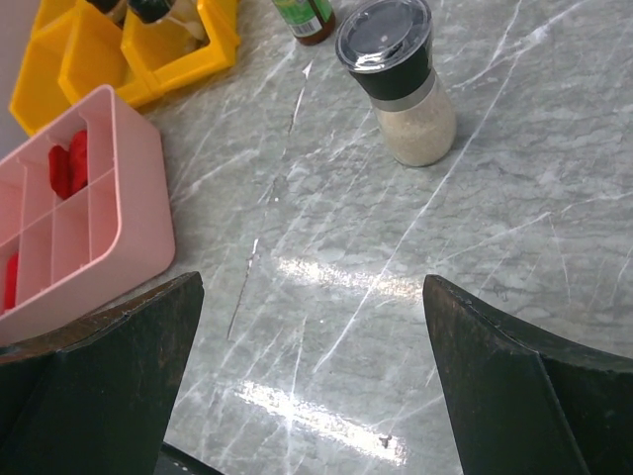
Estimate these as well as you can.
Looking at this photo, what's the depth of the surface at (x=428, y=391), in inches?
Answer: 11.3
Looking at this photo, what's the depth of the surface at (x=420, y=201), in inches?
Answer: 13.2
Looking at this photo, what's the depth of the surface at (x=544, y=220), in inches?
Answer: 11.4
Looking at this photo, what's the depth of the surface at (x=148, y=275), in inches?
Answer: 16.8
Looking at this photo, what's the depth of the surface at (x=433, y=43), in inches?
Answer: 15.1
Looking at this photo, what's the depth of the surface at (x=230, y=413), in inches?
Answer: 13.7
